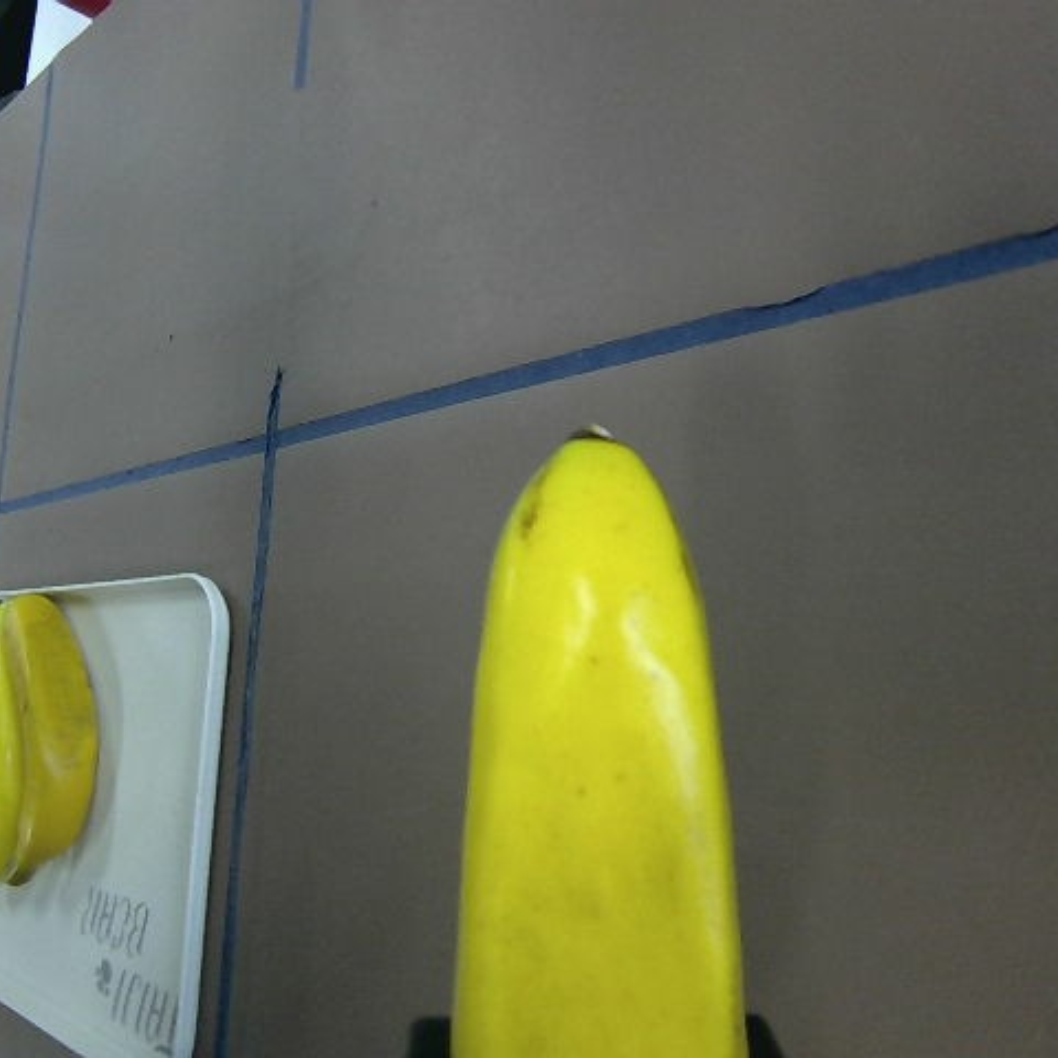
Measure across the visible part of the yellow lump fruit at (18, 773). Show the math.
Actual size: about 18.1 cm
Opposite edges: (2, 877), (46, 598)
Size in pixels = sqrt((46 - 2)^2 + (877 - 598)^2) = 282 px
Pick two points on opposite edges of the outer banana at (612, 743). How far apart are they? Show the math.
Actual size: about 3.3 cm
Opposite edges: (472, 743), (719, 743)
Size in pixels = 719 - 472 = 247 px
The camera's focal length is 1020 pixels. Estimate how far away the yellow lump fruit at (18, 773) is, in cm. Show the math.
Depth = focal length * actual size / size in pixels = 1020 * 18.1 / 282 = 65.5 cm
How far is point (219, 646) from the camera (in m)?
0.536
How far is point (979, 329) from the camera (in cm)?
28.8
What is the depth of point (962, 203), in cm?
29.7
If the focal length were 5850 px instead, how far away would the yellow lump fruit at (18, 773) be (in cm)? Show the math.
Depth = focal length * actual size / size in pixels = 5850 * 18.1 / 282 = 375.5 cm
